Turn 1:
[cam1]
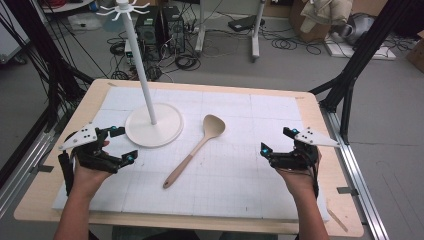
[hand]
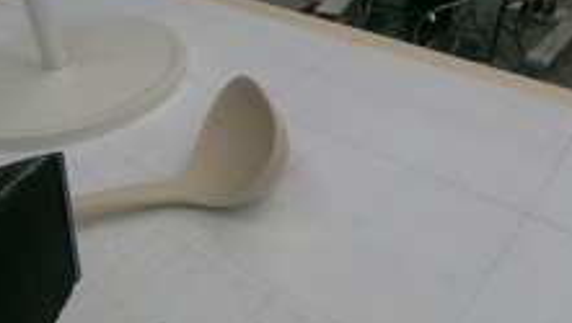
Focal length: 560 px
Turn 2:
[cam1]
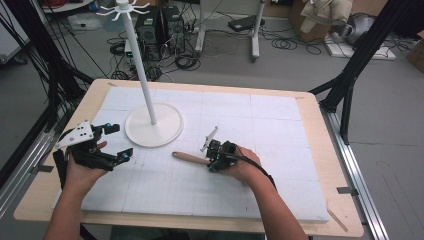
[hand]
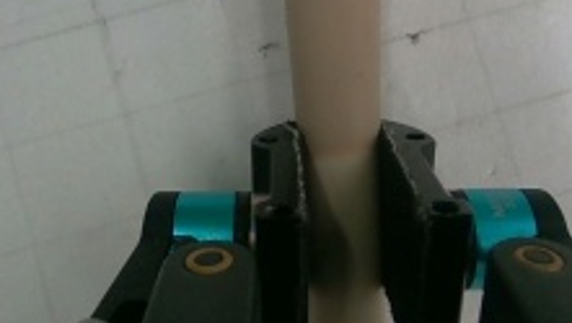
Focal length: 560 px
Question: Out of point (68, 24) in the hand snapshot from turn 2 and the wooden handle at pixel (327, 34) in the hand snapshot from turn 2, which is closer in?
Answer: the wooden handle at pixel (327, 34) in the hand snapshot from turn 2

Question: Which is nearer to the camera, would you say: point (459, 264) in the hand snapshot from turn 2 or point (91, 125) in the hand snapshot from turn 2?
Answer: point (459, 264) in the hand snapshot from turn 2

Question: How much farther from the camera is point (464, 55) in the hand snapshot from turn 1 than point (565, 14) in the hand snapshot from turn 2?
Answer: 167.9cm

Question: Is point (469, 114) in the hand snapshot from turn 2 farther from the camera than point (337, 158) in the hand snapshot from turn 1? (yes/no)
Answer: no

